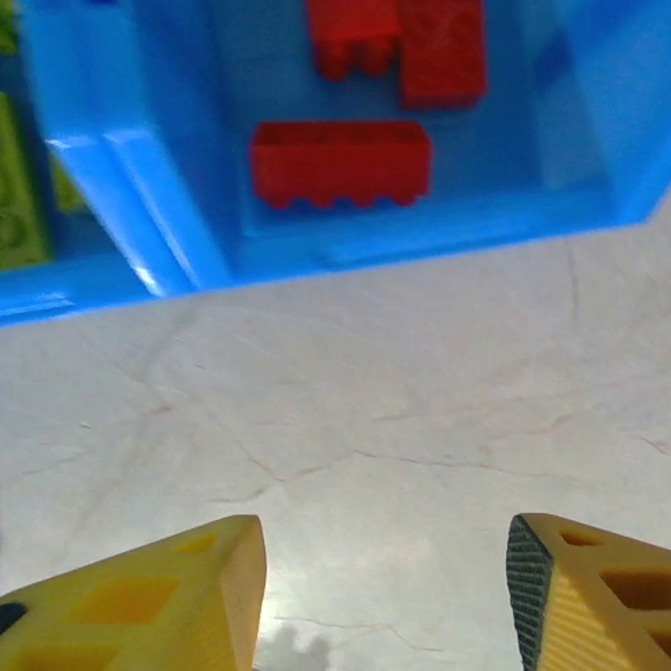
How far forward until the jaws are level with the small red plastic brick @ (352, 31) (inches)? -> ~6.0 in
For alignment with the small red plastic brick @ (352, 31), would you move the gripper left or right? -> Left
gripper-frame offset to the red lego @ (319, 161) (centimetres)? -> 2.3 cm to the left, 4.3 cm up and 13.3 cm forward
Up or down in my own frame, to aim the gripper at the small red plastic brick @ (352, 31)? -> Up
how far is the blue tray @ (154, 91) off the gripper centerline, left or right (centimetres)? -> 5.2 cm to the left
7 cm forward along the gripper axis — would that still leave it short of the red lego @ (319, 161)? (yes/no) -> Yes
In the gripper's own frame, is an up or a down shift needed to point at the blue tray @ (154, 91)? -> Up
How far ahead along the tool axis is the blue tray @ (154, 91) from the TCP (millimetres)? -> ~65 mm
